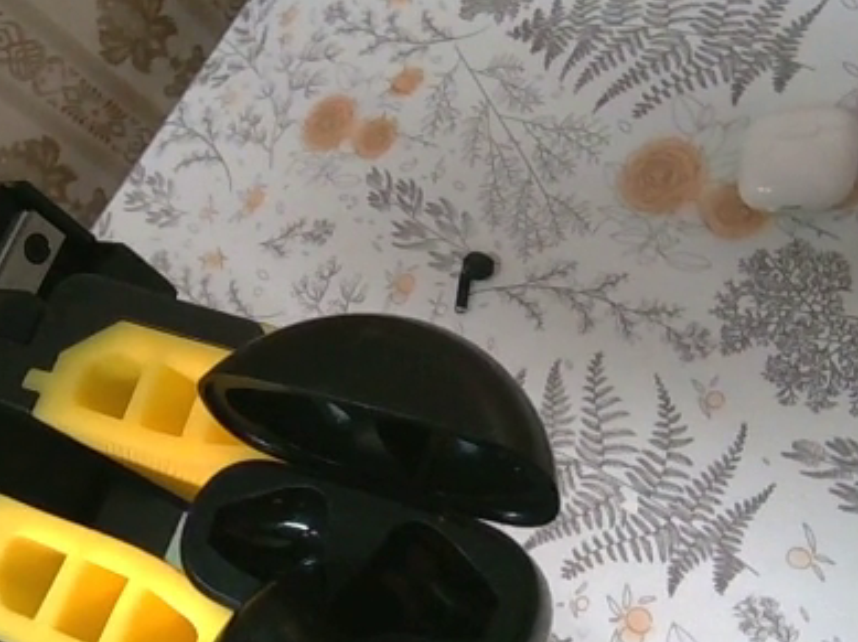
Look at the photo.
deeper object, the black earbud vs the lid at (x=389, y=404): the black earbud
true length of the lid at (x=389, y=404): 38 mm
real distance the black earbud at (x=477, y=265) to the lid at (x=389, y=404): 367 mm
